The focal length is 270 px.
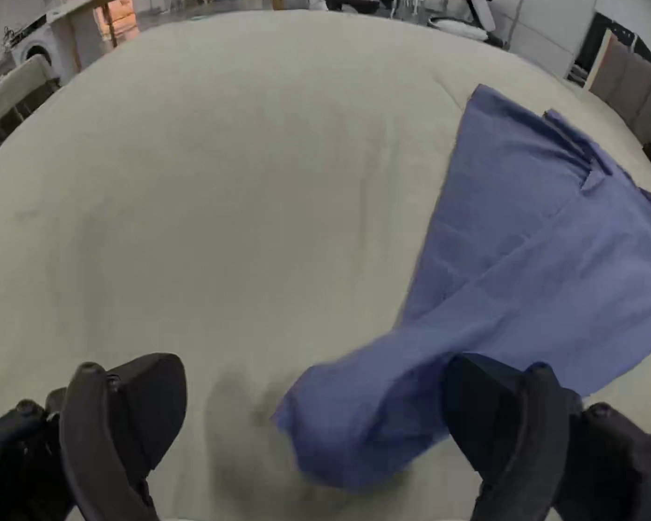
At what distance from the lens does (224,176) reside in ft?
0.58

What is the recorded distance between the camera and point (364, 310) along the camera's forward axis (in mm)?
134

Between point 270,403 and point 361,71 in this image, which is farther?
point 361,71

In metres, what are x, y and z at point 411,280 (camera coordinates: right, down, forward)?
(0.048, 0.012, 0.144)

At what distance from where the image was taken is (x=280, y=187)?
173mm

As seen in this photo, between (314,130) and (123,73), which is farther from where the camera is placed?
(123,73)

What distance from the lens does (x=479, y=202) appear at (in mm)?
181

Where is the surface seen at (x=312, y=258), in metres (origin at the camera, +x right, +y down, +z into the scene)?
(-0.007, -0.001, 0.146)

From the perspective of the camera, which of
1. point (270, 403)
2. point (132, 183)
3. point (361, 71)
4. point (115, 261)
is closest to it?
point (270, 403)

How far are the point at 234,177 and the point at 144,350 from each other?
127 millimetres

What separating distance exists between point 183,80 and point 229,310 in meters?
0.34

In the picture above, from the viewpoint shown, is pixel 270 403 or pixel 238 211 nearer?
pixel 270 403

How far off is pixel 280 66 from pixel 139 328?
353mm

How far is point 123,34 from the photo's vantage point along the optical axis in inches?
105.41

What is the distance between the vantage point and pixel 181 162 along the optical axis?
18.3 centimetres

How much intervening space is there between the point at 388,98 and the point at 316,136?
12.0 cm

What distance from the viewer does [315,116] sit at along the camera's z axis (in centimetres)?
22.2

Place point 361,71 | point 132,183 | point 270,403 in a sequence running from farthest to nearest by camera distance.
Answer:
point 361,71
point 132,183
point 270,403

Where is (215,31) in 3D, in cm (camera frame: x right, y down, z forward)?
(-26.7, -55.6, 44.6)

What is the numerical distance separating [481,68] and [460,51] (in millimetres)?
130

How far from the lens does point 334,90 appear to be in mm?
254

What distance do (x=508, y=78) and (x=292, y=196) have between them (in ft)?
1.96

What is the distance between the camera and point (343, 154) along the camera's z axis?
0.635 ft
